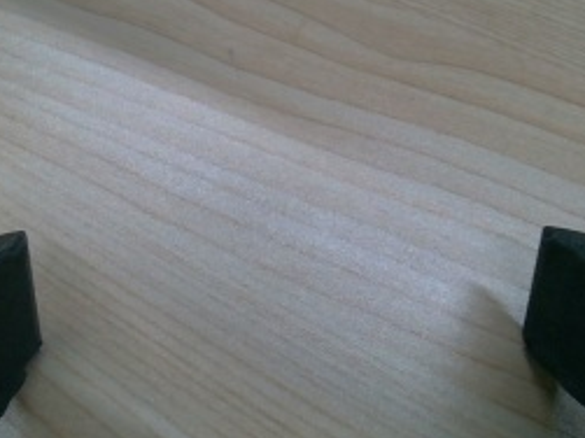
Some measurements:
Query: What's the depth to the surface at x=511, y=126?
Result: Roughly 12.5 centimetres
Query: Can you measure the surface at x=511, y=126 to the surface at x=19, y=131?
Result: Roughly 11.5 centimetres
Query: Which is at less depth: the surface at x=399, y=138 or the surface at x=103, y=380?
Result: The surface at x=103, y=380
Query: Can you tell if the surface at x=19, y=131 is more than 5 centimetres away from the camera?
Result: Yes
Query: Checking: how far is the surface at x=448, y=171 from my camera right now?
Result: Roughly 11.8 centimetres
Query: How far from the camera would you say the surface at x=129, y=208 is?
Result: Roughly 10.6 centimetres
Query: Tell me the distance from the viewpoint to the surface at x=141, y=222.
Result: Roughly 10.5 centimetres
